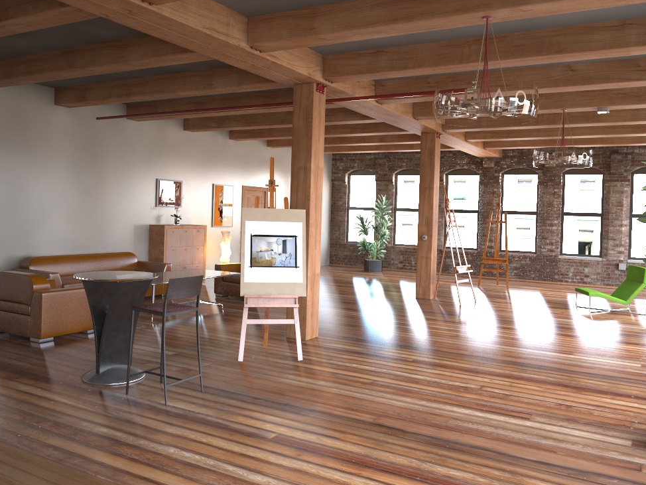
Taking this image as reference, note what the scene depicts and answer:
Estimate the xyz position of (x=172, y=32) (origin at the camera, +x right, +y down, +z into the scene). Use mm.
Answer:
(-1334, -1852, 5123)

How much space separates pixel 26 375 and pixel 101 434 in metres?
1.73

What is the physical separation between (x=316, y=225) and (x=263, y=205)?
7468 millimetres

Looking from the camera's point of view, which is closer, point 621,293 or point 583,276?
point 621,293

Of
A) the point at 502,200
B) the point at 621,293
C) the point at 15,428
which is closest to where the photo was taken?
the point at 15,428

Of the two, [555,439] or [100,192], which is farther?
[100,192]

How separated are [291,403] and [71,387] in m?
1.87

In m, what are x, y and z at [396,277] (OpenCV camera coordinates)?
(1.83, 0.86, 14.72)

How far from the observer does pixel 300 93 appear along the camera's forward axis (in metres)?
7.02

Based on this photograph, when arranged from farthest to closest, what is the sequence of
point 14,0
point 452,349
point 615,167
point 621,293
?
point 615,167, point 621,293, point 452,349, point 14,0

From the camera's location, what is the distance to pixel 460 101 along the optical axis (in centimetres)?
432

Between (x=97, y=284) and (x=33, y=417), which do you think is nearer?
(x=33, y=417)

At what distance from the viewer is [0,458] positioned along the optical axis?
229cm

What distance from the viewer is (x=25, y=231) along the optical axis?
9.04 meters

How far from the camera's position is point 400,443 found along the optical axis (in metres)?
4.01

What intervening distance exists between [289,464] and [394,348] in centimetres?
336

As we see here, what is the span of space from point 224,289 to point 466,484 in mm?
7372

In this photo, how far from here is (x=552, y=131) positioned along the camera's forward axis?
36.5 ft

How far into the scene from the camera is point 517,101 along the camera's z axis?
13.9ft

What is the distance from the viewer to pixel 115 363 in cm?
532

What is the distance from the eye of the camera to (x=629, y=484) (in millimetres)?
3507

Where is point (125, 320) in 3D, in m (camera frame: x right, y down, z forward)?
(-1.77, 0.70, 5.31)

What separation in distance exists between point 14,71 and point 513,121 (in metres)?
6.19
